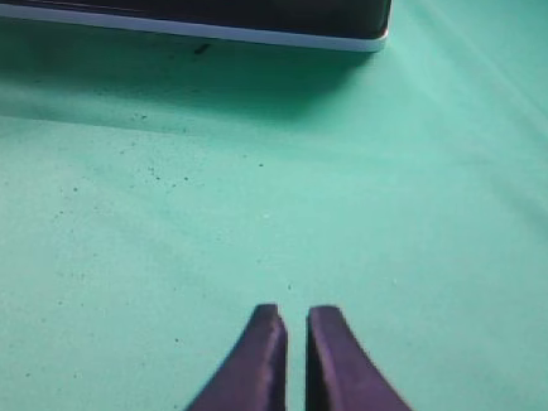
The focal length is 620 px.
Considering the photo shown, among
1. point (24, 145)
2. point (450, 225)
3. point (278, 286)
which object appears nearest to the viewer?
point (278, 286)

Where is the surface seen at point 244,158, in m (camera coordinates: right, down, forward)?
(-0.019, -0.030, 0.386)

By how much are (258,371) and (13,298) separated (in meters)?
0.243

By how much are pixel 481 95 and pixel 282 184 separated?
0.182m

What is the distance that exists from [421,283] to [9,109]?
0.291 m

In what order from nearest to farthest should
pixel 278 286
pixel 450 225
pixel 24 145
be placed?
pixel 278 286, pixel 450 225, pixel 24 145

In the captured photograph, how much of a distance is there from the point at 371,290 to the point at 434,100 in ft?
0.628

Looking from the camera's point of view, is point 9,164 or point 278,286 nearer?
point 278,286

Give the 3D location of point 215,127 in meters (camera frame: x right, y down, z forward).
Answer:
(-0.039, -0.052, 0.409)

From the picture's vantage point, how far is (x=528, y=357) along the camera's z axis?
281mm

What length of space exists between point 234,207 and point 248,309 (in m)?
0.072

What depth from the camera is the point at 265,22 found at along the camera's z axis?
485 mm

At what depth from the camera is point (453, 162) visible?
38.7 centimetres

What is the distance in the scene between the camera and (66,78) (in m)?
0.450

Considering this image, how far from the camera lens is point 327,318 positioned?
0.108 meters

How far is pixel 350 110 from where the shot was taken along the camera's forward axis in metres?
0.429

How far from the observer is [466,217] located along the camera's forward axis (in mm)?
349

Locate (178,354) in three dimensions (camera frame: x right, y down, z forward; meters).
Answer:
(-0.042, 0.065, 0.280)

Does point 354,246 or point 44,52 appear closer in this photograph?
point 354,246

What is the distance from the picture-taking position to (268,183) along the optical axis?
36.8cm

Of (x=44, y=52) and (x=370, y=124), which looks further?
(x=44, y=52)

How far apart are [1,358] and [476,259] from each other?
23.1 centimetres

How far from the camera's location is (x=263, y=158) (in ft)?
1.267
